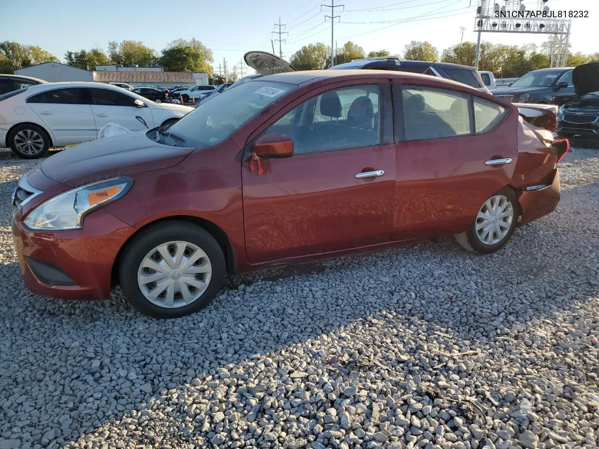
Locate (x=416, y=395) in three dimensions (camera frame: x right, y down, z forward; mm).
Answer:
(647, 950, 2492)

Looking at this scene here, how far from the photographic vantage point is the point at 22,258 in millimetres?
3102

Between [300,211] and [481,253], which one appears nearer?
[300,211]

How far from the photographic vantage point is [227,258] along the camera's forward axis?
11.2 feet

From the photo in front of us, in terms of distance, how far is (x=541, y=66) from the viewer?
63031mm

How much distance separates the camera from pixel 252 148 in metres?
3.24

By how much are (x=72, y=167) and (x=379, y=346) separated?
2497 mm

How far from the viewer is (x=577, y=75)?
1148 cm

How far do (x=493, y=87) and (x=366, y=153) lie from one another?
36.6 ft

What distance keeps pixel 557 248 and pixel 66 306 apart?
464cm

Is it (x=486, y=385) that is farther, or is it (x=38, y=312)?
(x=38, y=312)

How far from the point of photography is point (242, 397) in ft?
8.10

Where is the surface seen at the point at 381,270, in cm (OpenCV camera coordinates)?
(75, 42, 410)

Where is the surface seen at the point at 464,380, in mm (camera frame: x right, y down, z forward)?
(959, 905, 2617)

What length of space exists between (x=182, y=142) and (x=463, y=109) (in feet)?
8.15

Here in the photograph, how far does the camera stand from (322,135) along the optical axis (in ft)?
11.5

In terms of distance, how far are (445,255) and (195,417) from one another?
9.81ft

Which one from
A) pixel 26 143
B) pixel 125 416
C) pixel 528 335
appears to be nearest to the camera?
pixel 125 416

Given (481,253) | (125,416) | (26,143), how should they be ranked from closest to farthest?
1. (125,416)
2. (481,253)
3. (26,143)

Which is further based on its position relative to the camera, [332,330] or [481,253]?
[481,253]

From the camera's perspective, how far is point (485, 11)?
161ft

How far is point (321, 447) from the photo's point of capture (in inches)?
84.2

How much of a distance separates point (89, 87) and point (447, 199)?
8.13 metres
